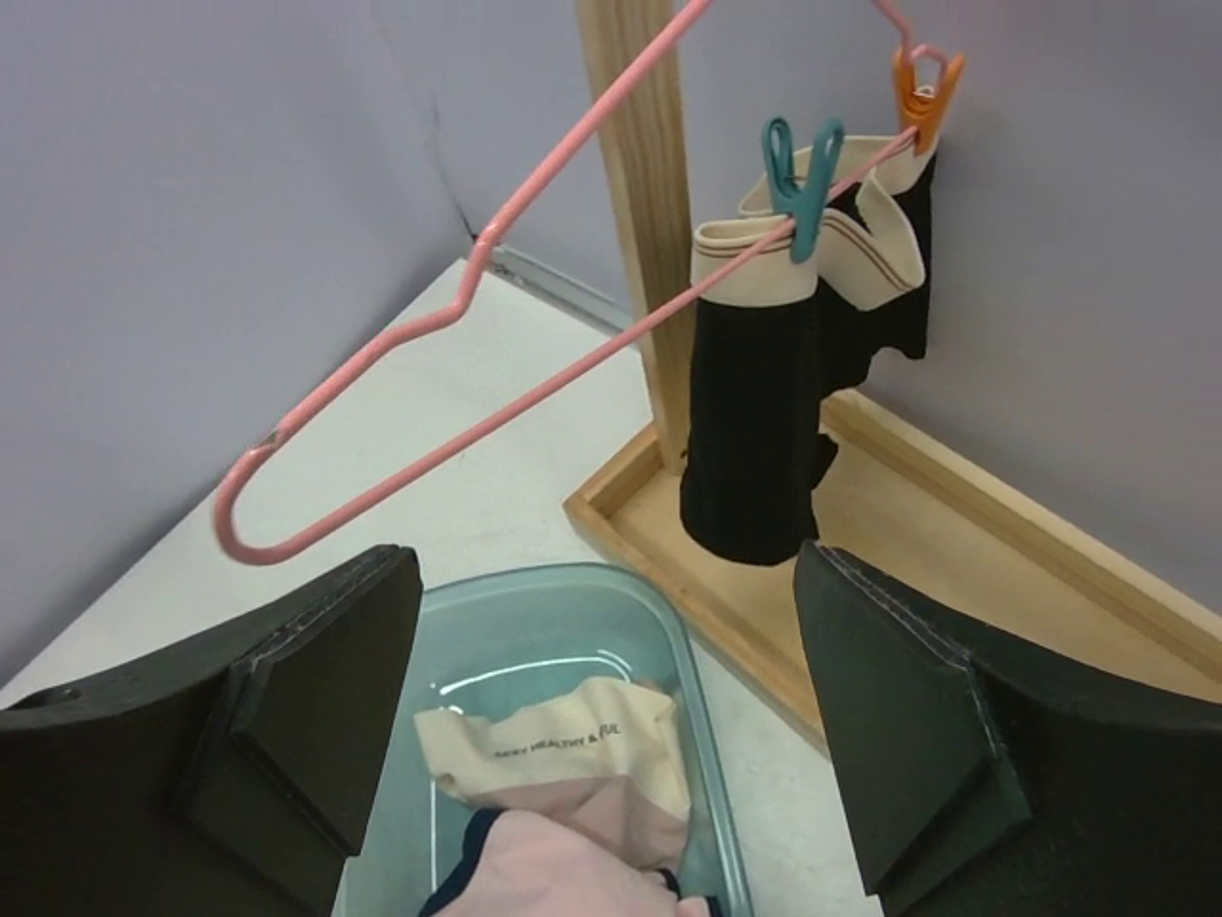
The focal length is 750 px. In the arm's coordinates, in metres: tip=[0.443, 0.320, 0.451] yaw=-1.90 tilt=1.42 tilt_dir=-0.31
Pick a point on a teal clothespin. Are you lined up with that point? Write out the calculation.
Teal clothespin: pixel (804, 201)
Going straight down, the gripper lands at: (694, 805)
Offset right in the picture ≈ 0.072 m
Offset up in the picture ≈ 0.183 m
Picture right, in the arm's axes = (cos(yaw), sin(yaw)) = (cos(-1.90), sin(-1.90)) = (-0.323, -0.946)
Picture up, in the arm's axes = (-sin(yaw), cos(yaw)) = (0.946, -0.323)
Move = offset right * picture right + offset up * picture up = 0.072 * (-0.323, -0.946) + 0.183 * (0.946, -0.323) = (0.150, -0.127) m
New position = tip + move = (0.443, 0.320) + (0.150, -0.127) = (0.593, 0.193) m
Distance to move = sqrt(0.150^2 + (-0.127)^2) = 0.197 m
Lined up (within 0.02 m)? 0.197 >= 0.02, so no
